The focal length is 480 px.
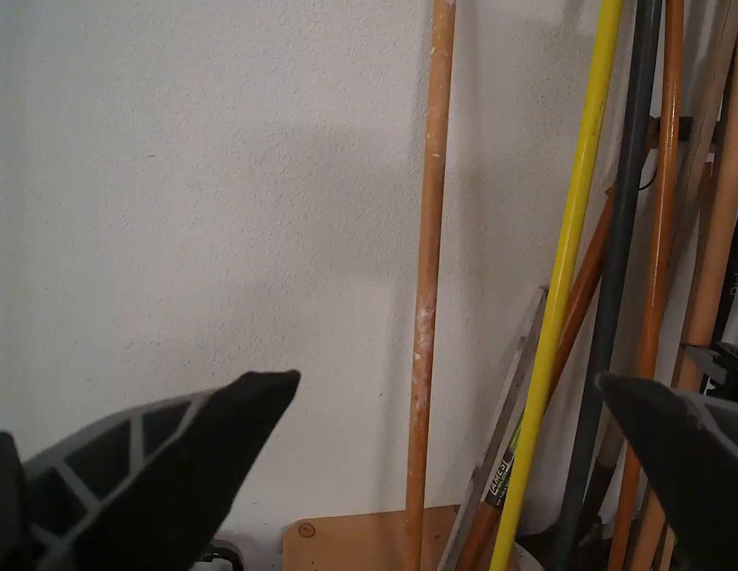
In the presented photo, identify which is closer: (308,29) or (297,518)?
(308,29)

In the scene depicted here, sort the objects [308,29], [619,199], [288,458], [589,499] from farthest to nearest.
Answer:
1. [589,499]
2. [288,458]
3. [619,199]
4. [308,29]

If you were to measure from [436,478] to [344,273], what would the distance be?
41.6 centimetres

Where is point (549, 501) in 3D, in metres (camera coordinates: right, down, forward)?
(0.341, 0.426, 0.881)

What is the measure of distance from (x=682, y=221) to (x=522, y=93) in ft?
0.939

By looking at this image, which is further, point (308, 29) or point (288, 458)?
point (288, 458)

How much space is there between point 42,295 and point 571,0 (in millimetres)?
753

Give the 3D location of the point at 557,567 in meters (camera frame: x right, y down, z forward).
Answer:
(0.301, 0.473, 0.733)

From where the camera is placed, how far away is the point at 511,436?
0.661 m

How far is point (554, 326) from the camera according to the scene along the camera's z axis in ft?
1.695

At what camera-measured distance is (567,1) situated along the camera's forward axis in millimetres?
517

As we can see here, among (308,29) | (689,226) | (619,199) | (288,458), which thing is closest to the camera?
(308,29)

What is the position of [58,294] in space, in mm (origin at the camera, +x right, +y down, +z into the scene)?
(-390, 13, 602)

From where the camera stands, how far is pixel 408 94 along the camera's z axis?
548 mm

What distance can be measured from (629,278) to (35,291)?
0.825 metres

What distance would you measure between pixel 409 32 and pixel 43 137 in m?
0.431

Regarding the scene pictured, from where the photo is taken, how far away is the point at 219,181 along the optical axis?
569 millimetres

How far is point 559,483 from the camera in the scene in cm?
86.2

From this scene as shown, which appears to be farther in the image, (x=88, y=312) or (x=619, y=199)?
(x=88, y=312)

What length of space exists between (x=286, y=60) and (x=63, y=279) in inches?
15.02

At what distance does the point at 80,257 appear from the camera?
1.926ft

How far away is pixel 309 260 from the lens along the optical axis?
0.622 meters

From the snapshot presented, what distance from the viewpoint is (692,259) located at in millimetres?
652
